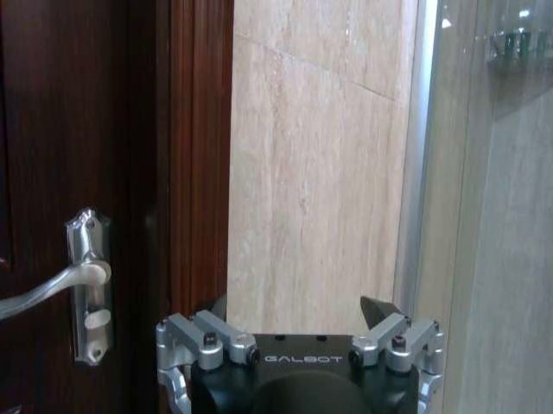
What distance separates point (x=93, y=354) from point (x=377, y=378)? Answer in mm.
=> 372 mm
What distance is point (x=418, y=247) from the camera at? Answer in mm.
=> 640 mm
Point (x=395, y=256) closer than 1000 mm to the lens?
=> Yes
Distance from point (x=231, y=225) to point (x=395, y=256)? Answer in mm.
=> 451 mm
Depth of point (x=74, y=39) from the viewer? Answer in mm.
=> 311 mm
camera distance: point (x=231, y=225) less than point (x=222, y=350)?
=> No
